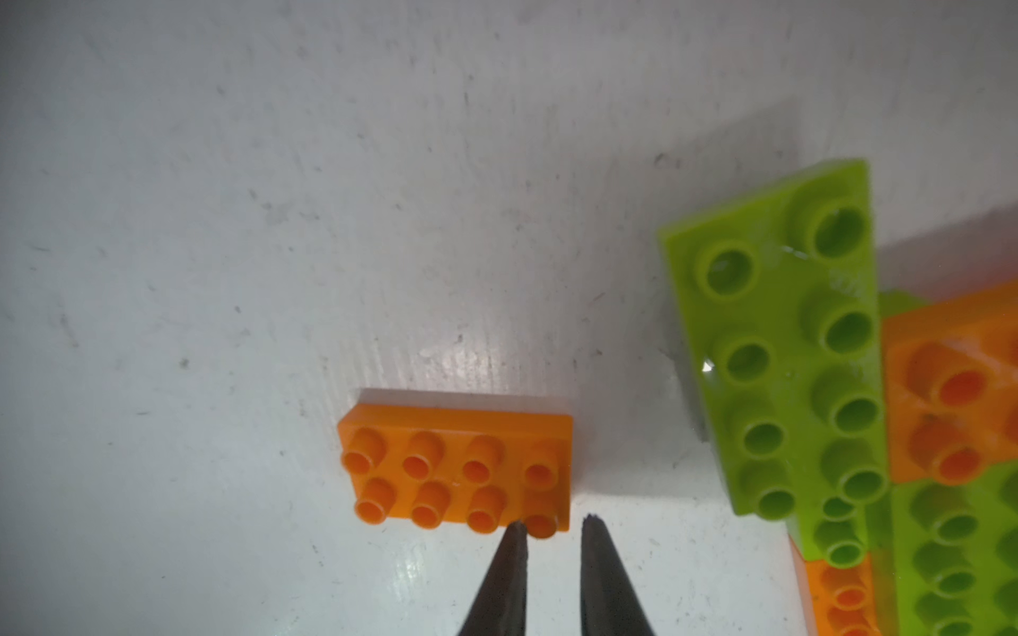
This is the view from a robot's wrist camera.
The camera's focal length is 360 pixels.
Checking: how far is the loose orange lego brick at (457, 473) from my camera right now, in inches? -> 3.9
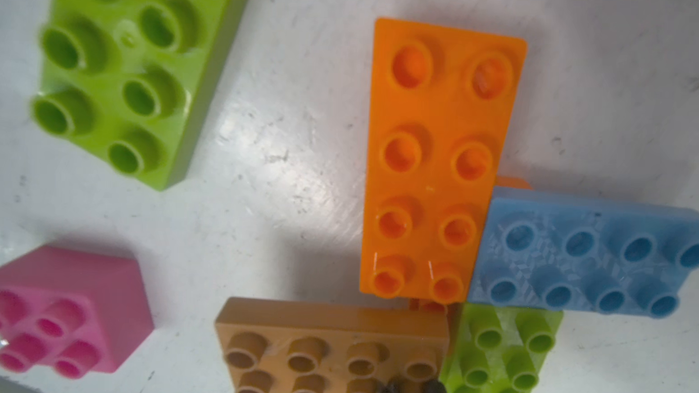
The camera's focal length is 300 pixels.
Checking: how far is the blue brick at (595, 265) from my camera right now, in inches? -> 3.4
